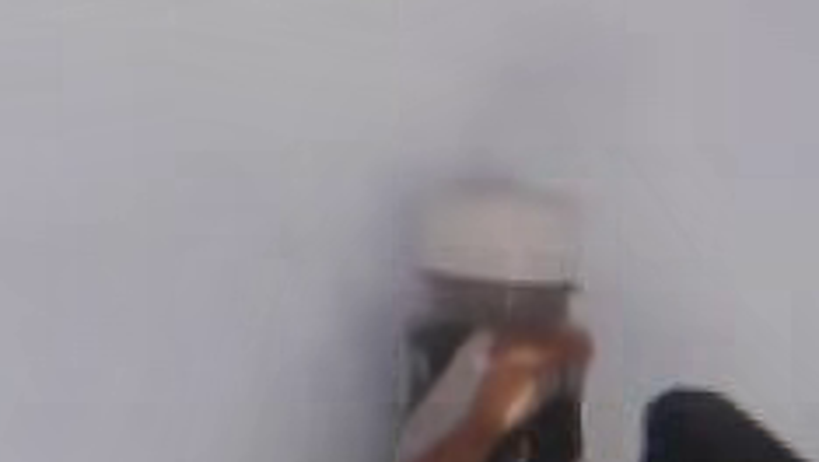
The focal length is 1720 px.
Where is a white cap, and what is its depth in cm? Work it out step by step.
Location: (491, 229)
Endpoints: (424, 225), (577, 240)
Apparent size = sqrt((577 - 424)**2 + (240 - 225)**2) = 154 px
Physical size ~ 3.0 cm
Depth = focal length * physical size / apparent size = 1720 * 3.0 / 154 = 33.5 cm
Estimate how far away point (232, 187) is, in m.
0.375
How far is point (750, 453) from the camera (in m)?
0.107
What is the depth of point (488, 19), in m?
0.376
